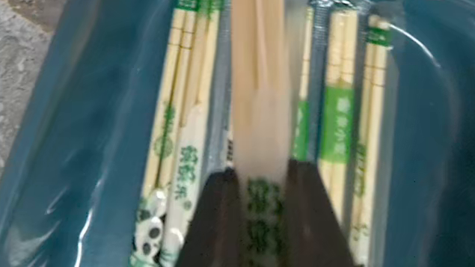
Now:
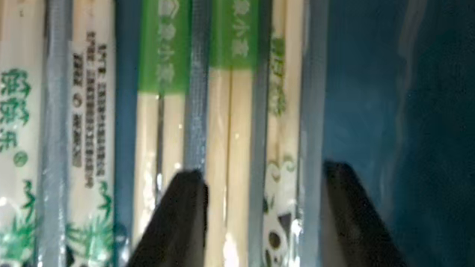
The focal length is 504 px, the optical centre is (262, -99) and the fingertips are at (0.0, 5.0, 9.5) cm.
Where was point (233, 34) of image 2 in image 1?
[335, 139]
